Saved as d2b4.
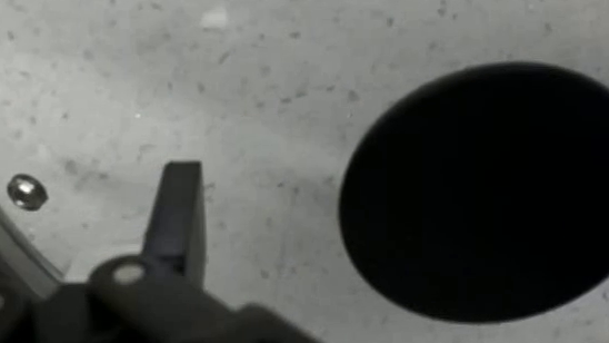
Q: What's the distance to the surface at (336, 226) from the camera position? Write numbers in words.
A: Twenty-four centimetres.
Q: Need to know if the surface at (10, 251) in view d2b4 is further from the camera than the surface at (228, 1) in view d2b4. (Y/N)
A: Y.
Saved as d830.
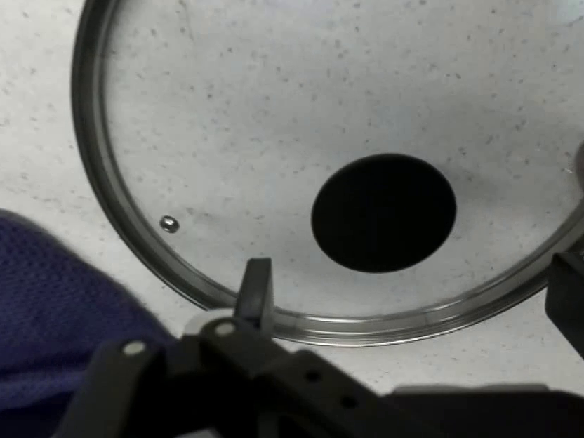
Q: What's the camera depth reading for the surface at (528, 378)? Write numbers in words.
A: Thirty-six centimetres.
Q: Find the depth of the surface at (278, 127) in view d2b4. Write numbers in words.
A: Twenty-two centimetres.
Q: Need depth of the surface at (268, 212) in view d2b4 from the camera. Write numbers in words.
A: Twenty-three centimetres.
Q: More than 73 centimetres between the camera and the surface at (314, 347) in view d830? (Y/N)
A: N.
